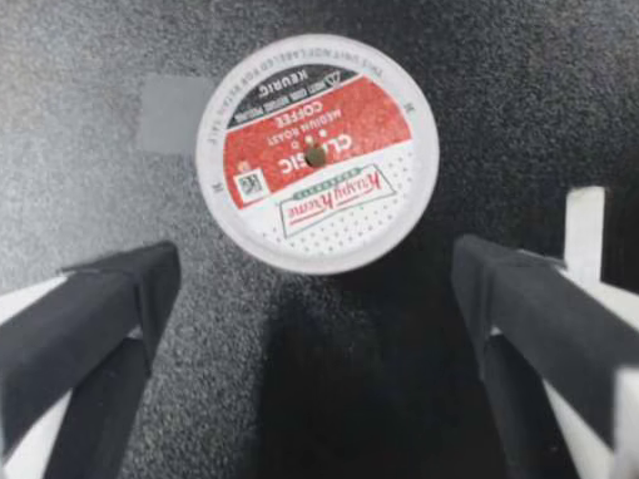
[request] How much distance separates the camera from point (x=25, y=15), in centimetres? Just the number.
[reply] 21
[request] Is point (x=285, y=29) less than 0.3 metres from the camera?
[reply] Yes.
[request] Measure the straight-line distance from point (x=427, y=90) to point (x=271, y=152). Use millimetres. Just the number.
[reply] 60
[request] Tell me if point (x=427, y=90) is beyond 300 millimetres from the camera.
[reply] No.
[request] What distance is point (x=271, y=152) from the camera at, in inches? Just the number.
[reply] 7
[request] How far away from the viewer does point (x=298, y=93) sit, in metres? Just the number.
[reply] 0.17
